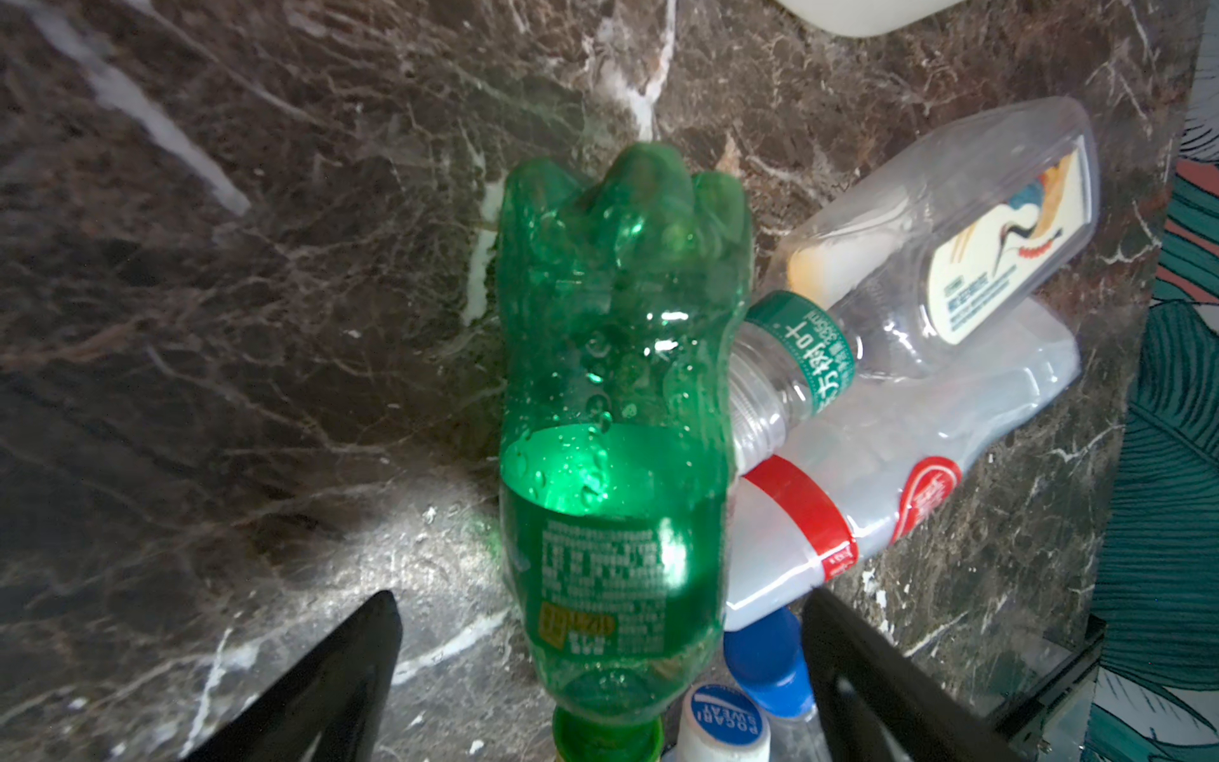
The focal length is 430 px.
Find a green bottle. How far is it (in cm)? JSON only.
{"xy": [624, 274], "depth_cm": 8.5}
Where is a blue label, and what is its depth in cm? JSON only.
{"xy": [726, 712], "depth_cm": 15.0}
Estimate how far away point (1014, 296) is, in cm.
14.4
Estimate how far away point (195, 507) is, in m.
0.099
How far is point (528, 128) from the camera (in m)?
0.124
